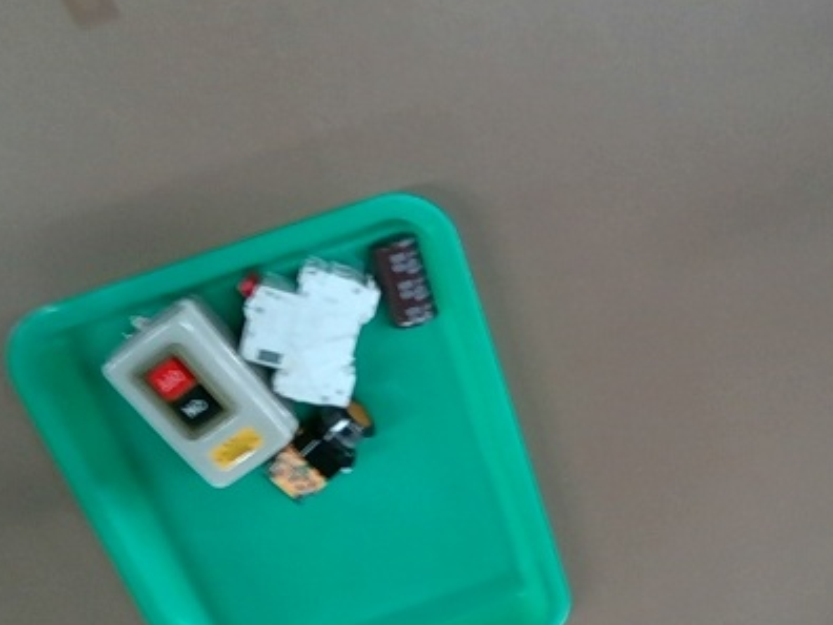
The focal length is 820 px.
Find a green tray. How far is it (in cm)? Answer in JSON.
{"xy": [295, 613], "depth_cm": 56.6}
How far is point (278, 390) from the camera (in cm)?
46.8
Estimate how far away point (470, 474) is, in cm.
54.5
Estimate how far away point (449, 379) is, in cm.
51.7
